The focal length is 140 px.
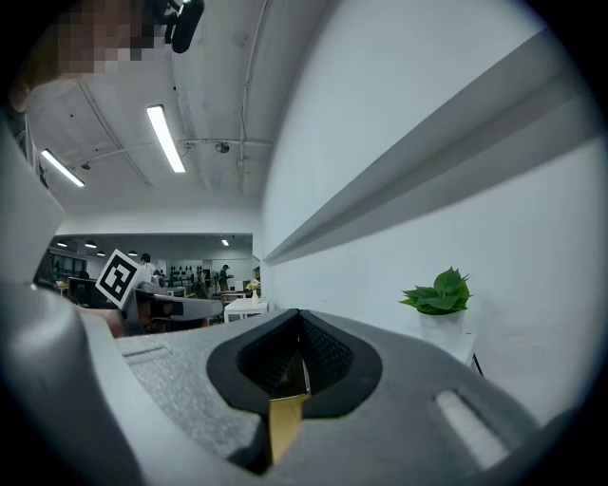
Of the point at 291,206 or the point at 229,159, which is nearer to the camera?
the point at 291,206

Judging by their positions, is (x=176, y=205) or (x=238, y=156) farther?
(x=176, y=205)

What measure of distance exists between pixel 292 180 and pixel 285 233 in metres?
0.419

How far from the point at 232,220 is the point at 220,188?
2.878 feet

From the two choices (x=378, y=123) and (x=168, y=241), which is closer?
(x=378, y=123)

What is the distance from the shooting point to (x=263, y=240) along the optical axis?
106.41 inches

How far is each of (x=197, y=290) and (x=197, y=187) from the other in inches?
99.53

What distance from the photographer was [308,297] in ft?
3.804

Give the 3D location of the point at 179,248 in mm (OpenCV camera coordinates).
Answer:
(-4191, 240, 4036)

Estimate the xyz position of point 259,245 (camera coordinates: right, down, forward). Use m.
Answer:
(-0.947, 0.094, 3.172)

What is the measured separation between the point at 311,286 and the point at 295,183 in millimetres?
776

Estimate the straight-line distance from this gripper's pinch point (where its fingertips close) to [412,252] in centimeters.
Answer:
45.6

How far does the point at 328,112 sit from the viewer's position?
0.508 metres

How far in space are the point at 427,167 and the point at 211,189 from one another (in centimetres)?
379.8

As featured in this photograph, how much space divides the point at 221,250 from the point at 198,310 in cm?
504.1

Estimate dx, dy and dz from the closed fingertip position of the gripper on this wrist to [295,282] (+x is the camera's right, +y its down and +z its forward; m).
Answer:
(-0.053, 0.369, 1.330)

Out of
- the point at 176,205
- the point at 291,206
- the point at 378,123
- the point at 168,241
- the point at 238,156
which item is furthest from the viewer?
the point at 168,241

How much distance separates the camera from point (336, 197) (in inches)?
21.21

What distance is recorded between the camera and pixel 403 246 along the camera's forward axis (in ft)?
1.381

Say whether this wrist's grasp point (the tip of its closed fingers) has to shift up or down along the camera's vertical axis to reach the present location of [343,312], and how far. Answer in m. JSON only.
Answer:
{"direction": "down", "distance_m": 0.341}

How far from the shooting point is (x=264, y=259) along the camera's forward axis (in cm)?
275.6

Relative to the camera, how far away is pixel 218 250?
4.456m

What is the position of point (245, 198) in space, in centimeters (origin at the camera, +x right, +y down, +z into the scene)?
(-134.5, -101.8, 324.3)

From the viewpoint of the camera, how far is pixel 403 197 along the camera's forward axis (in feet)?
1.344

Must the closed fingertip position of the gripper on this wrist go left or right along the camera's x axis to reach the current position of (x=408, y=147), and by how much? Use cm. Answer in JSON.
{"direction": "right", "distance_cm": 27.2}

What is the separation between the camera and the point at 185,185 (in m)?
2.782

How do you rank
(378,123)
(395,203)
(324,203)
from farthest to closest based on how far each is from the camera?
(324,203), (395,203), (378,123)
